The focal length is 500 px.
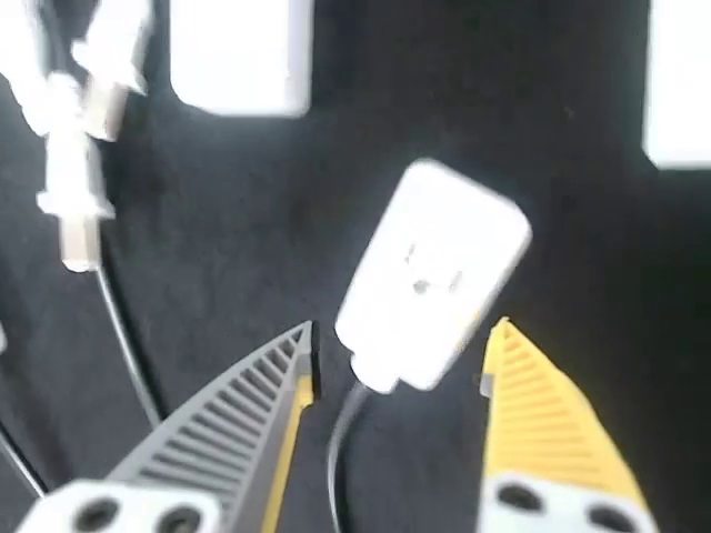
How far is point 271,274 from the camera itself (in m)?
0.15

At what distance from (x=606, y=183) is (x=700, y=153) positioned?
0.02 metres

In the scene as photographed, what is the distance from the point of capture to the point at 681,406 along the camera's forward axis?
0.416 feet

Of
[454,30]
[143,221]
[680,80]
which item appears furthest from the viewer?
[143,221]

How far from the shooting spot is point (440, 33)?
5.06 inches

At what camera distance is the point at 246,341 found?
154 mm

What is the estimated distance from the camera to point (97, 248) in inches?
5.93

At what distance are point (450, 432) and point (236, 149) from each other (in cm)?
10.1

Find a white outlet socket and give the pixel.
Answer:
[434,271]

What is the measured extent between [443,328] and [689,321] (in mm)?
61

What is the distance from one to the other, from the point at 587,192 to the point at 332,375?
8.5 centimetres

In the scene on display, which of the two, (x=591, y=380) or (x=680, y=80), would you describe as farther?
(x=591, y=380)

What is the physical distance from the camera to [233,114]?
145 mm

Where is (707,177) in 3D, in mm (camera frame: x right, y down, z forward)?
(86, -20, 119)

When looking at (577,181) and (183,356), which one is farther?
(183,356)

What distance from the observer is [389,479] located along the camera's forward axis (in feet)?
0.49

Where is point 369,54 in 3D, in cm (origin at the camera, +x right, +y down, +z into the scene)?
(0.7, -5.4, 13.4)

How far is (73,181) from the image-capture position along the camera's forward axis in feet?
0.48
